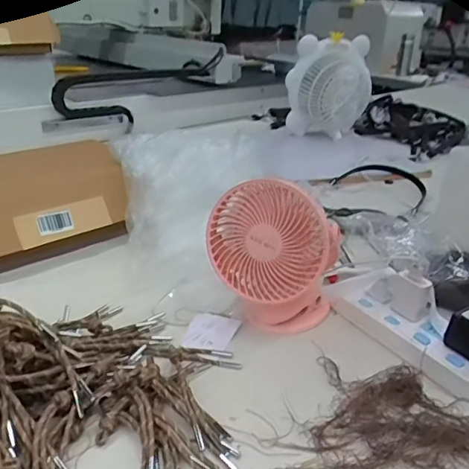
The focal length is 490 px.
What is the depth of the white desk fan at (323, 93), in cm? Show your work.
Edges: (330, 37), (331, 138)
True size ≈ 26.3 cm
Apparent size = √((331 - 330)² + (138 - 37)²) = 101 px
Depth = focal length · true size / apparent size = 490 · 26.3 / 101 = 127.6 cm
